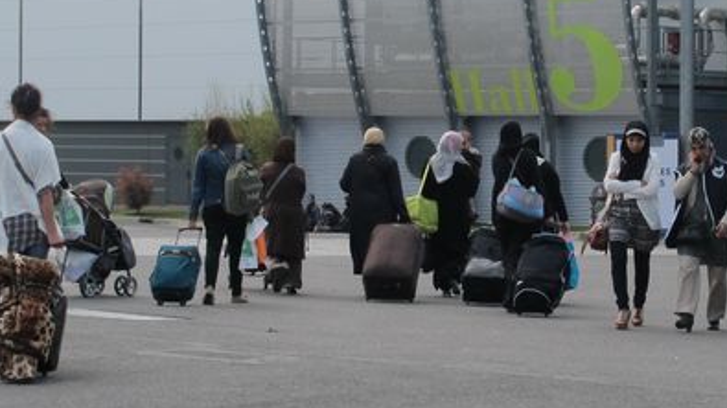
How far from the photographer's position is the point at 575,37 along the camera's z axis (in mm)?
45514

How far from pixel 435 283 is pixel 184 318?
15.1ft

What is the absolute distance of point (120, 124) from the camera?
208 feet

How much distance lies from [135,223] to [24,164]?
38159mm

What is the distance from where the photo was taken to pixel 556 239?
2046cm

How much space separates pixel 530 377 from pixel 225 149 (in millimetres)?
7660

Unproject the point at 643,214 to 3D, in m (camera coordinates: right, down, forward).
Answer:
(2.39, 0.09, 18.89)

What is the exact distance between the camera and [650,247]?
18911 millimetres

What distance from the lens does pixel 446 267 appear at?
2306 cm

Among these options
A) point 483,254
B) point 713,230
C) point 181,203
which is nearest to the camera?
point 713,230

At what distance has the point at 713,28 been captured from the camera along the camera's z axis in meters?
47.8

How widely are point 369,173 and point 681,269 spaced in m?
5.01

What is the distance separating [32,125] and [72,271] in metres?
7.67

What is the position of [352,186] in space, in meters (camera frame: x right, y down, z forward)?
(-0.11, -0.18, 23.03)

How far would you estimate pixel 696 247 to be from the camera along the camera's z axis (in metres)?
18.6

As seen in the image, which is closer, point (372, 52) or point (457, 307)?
point (457, 307)

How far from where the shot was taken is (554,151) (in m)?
47.3

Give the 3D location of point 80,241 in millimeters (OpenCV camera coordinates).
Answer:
(-2752, 366, 21745)

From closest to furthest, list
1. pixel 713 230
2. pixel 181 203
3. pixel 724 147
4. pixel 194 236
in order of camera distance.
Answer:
pixel 713 230
pixel 194 236
pixel 724 147
pixel 181 203

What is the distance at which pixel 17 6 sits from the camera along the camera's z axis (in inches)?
2591

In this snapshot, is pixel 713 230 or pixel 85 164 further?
pixel 85 164

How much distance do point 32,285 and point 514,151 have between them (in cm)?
829
